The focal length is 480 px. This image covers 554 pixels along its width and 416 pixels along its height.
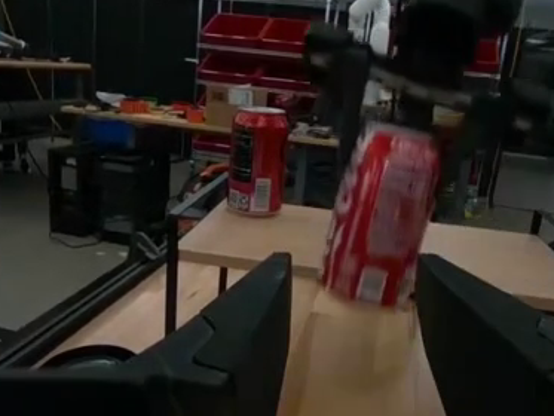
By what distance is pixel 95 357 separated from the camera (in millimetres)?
279

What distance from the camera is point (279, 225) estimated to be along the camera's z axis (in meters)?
0.55

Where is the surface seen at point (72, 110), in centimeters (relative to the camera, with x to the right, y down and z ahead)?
(-133.6, -64.0, 323.8)

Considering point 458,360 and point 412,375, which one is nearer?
point 458,360

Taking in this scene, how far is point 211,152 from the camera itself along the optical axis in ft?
11.02

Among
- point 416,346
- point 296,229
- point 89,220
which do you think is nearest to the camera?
point 296,229

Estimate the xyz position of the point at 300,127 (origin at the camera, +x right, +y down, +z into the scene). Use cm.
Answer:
(15.3, -50.5, 299.1)

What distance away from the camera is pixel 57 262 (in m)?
2.72

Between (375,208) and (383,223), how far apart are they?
12 mm

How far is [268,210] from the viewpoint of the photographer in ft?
1.85

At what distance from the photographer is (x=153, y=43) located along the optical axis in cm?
455.0

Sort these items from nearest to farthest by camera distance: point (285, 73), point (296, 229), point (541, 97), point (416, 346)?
point (541, 97), point (296, 229), point (416, 346), point (285, 73)

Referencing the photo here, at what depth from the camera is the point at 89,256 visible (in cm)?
284.0

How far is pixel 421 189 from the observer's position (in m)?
0.31

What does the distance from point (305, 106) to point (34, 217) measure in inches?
76.95

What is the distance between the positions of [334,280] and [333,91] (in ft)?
0.46

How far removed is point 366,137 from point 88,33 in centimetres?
494.3

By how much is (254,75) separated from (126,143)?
3.426ft

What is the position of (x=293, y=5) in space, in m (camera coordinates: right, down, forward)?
(0.158, -1.901, 4.455)

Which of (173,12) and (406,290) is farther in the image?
(173,12)

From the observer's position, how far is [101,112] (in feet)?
10.29

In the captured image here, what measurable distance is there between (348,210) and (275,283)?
0.23 m

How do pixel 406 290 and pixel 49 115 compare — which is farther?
pixel 49 115
